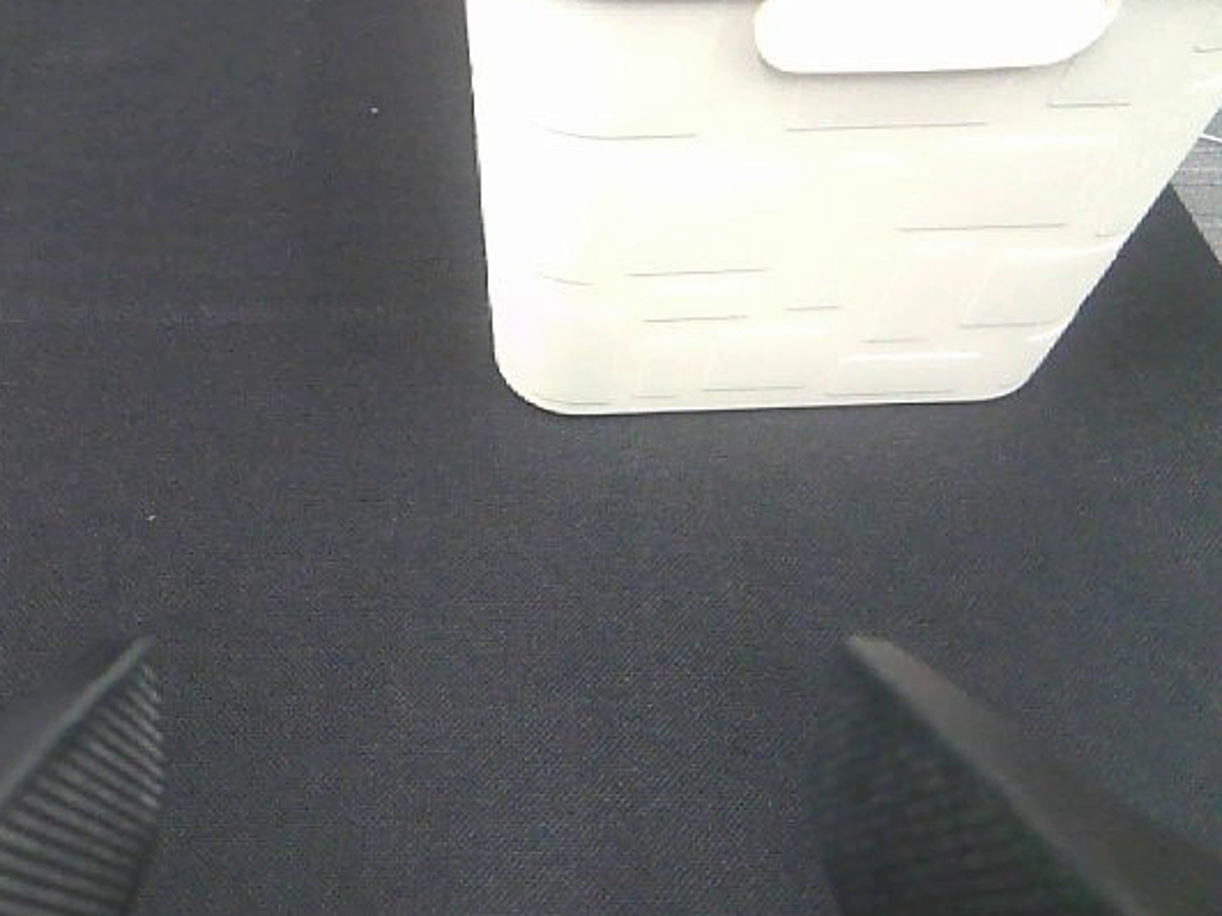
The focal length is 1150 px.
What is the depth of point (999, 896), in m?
0.08
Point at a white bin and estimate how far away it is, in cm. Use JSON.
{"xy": [813, 157], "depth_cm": 31.7}
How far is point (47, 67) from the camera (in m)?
0.55
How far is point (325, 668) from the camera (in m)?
0.36
